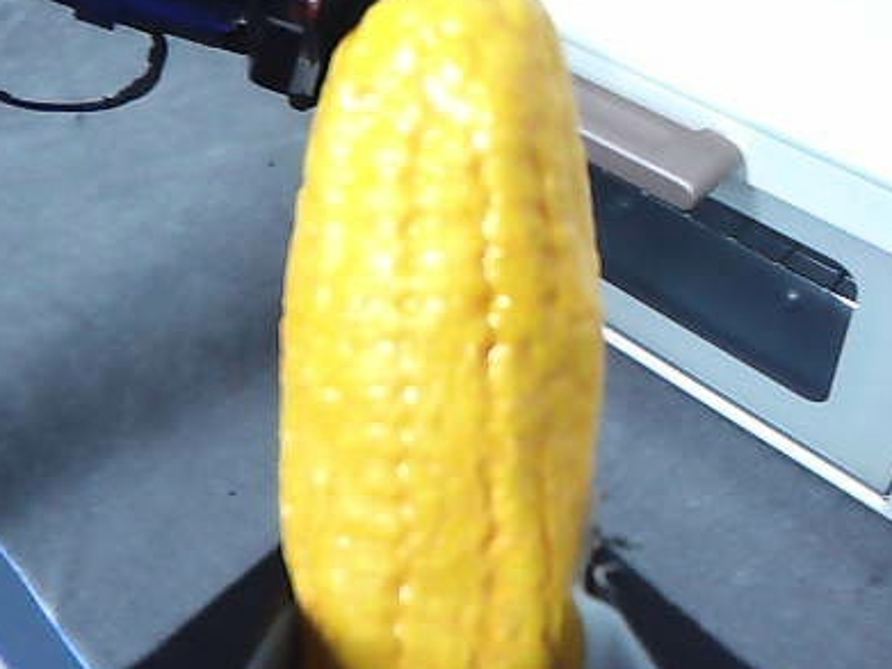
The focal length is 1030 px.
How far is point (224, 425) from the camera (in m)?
0.528
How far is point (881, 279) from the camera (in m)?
0.335
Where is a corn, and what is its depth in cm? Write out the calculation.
Location: (441, 414)
Edge pixels: (281, 430), (596, 430)
Size in pixels = 596 - 281 = 315 px
Real size ≈ 3.3 cm
Distance from the camera = focal length * real size / size in pixels = 1030 * 3.3 / 315 = 10.8 cm
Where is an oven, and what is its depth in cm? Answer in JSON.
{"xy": [884, 115], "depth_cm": 31.4}
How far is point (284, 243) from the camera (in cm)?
59.4
